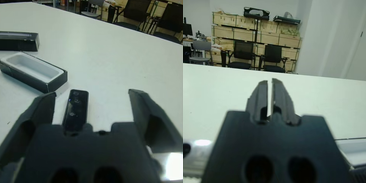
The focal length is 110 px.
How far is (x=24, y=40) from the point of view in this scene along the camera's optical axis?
0.251 metres

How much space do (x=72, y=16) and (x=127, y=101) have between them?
60.0 cm

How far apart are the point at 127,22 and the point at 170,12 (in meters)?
0.780

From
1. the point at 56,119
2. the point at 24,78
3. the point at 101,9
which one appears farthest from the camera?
the point at 101,9

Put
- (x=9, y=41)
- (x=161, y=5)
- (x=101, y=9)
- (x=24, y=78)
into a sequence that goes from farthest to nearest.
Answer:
(x=101, y=9) > (x=161, y=5) > (x=9, y=41) > (x=24, y=78)

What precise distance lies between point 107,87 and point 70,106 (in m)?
0.092

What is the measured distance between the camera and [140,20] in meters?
2.292

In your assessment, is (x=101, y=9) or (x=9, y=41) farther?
(x=101, y=9)

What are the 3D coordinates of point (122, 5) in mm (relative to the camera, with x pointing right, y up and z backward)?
(674, 1831, -2509)

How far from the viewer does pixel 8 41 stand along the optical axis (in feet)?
0.803

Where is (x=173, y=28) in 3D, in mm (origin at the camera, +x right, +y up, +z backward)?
(1474, 1125, -2069)

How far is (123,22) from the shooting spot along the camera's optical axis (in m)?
2.344

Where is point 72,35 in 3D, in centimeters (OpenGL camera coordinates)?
(-6.2, 18.9, -39.2)

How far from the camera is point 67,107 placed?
140mm

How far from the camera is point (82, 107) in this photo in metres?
0.144

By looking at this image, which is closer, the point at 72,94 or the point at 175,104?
the point at 72,94

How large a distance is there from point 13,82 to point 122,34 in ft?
1.476

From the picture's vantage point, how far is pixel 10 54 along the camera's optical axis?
9.67 inches

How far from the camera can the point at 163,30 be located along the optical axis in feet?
7.297

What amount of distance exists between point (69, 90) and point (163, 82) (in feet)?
0.674

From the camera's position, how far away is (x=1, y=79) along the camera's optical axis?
7.18 inches

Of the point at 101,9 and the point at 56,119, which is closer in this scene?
the point at 56,119

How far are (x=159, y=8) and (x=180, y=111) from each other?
112.05 inches
